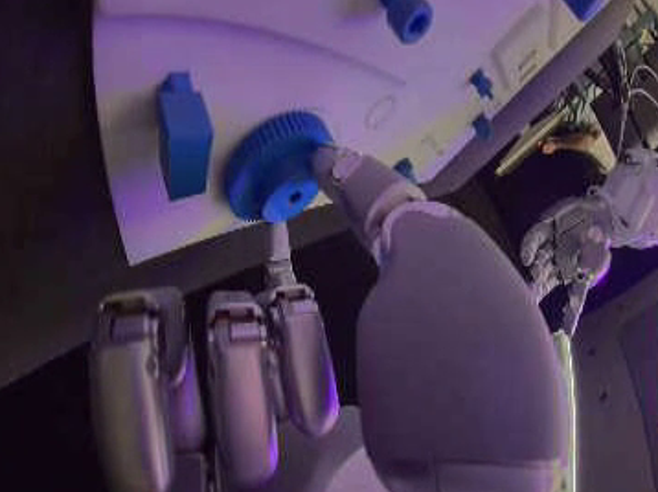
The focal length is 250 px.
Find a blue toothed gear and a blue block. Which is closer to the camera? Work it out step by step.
Blue toothed gear: pixel (274, 166), depth ≈ 10.5 cm
Blue block: pixel (184, 133), depth ≈ 5.0 cm
Depths: 5.0 < 10.5
Closer to the camera: blue block
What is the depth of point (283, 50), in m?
0.073
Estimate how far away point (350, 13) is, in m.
0.063
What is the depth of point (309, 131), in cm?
10.4
